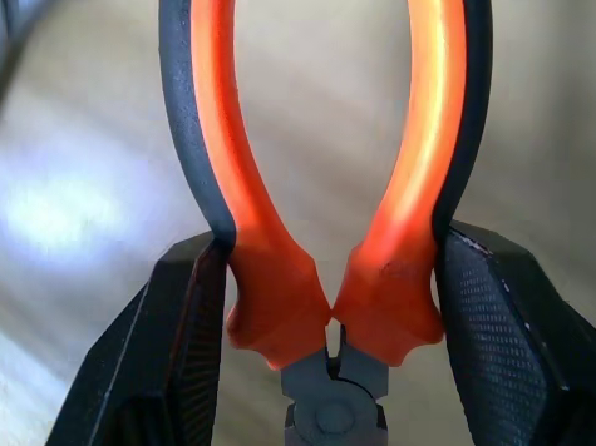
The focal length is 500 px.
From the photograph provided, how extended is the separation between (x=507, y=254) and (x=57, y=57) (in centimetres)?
15.0

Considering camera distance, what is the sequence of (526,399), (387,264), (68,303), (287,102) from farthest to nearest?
(68,303) → (287,102) → (387,264) → (526,399)

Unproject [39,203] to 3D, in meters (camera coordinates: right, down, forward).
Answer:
(-0.090, -0.007, 0.169)

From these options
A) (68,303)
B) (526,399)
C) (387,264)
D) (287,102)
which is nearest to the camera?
(526,399)

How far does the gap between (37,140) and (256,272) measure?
0.394ft

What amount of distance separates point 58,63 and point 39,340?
9.8cm

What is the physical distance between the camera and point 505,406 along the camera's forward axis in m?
0.070

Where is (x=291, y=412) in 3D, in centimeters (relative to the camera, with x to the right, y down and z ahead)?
(-0.1, 4.0, 10.7)

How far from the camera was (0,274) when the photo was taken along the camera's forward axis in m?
0.175

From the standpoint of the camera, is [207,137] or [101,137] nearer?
[207,137]

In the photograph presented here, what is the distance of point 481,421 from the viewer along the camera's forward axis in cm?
7.9

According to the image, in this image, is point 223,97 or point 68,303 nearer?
point 223,97

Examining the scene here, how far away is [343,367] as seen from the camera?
9.5 centimetres

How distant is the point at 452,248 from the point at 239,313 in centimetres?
3.9

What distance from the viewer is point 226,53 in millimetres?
77

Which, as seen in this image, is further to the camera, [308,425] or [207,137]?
[308,425]

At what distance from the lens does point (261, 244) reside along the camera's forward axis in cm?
8.4

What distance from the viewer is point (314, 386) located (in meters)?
0.097

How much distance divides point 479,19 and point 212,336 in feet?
0.212

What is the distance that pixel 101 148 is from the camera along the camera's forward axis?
0.527 feet

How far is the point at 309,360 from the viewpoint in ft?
0.312

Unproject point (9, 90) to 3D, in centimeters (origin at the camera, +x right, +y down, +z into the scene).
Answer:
(-9.9, -4.5, 16.3)
